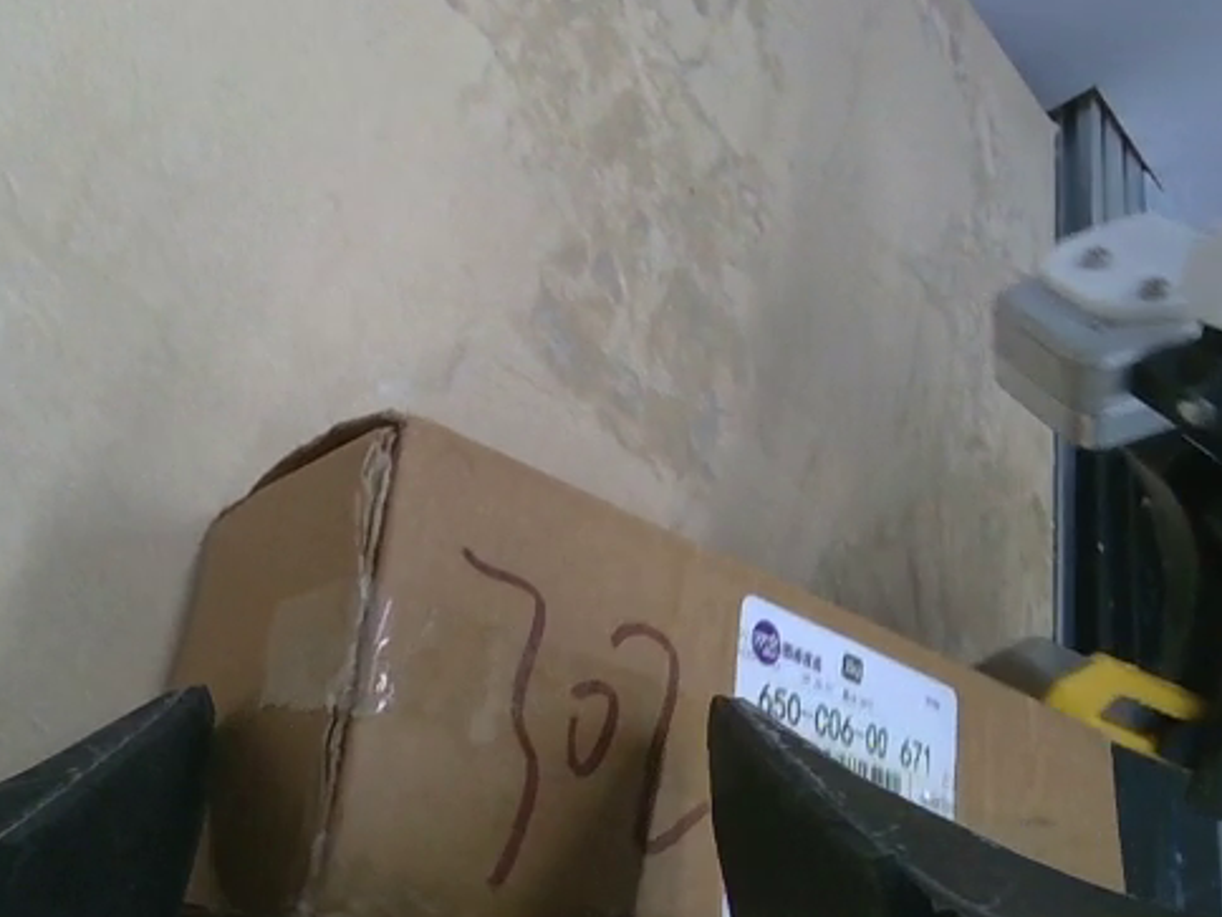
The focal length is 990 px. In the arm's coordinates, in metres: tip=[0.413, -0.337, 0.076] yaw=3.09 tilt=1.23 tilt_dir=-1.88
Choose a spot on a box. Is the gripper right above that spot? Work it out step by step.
Box: pixel (463, 665)
Spot straight below the gripper: (457, 716)
Error right in the image: about -0.006 m
Error up in the image: about 0.005 m
Image right, in the arm's axes = (cos(yaw), sin(yaw)) = (cos(3.09), sin(3.09)) = (-0.999, 0.052)
Image up, in the arm's axes = (-sin(yaw), cos(yaw)) = (-0.052, -0.999)
Move = error right * image right + error up * image up = -0.006 * (-0.999, 0.052) + 0.005 * (-0.052, -0.999) = (0.006, -0.005) m
New position = tip + move = (0.413, -0.337) + (0.006, -0.005) = (0.419, -0.342) m
Distance to move = sqrt(0.006^2 + (-0.005)^2) = 0.008 m
Lined up (within 0.02 m)? 0.008 < 0.02, so yes
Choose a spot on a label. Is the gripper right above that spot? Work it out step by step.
Label: pixel (879, 716)
Spot straight below the gripper: (457, 716)
Error right in the image: about 0.093 m
Error up in the image: about 0.006 m
Image right, in the arm's axes = (cos(yaw), sin(yaw)) = (cos(3.09), sin(3.09)) = (-0.999, 0.052)
Image up, in the arm's axes = (-sin(yaw), cos(yaw)) = (-0.052, -0.999)
Move = error right * image right + error up * image up = 0.093 * (-0.999, 0.052) + 0.006 * (-0.052, -0.999) = (-0.093, -0.001) m
New position = tip + move = (0.413, -0.337) + (-0.093, -0.001) = (0.320, -0.338) m
Distance to move = sqrt((-0.093)^2 + (-0.001)^2) = 0.093 m
Lined up (within 0.02 m)? 0.093 >= 0.02, so no
